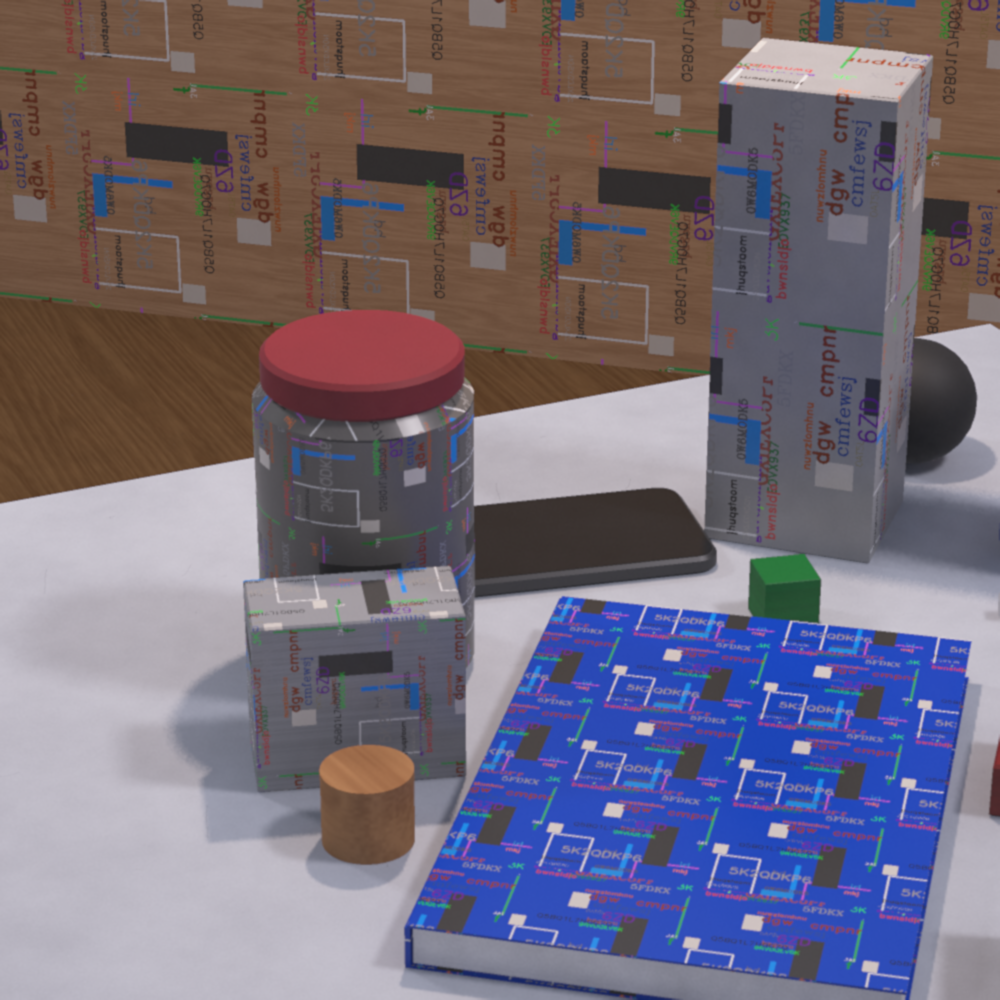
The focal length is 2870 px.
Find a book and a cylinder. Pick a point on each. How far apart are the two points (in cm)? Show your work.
Book: pixel (702, 811), depth ~ 100.4 cm
Cylinder: pixel (367, 804), depth ~ 99.3 cm
Difference across the image ~ 11.7 cm
Depth difference = 100.4 - 99.3 = 1.1 cm
Total distance = sqrt(difference across the image**2 + depth difference**2) = sqrt(11.7**2 + 1.1**2) = 11.8 cm
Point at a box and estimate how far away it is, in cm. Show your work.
Location: (355, 671)
Edges: (248, 686), (465, 671)
Size in the image = sqrt((465 - 248)**2 + (686 - 671)**2) = 218 px
Real size ~ 7.8 cm
Depth = focal length * real size / size in the image = 2870 * 7.8 / 218 = 102.7 cm
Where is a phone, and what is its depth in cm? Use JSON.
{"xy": [587, 541], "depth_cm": 121.4}
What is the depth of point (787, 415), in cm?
119.7
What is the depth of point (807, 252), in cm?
116.4
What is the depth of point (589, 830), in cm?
99.3
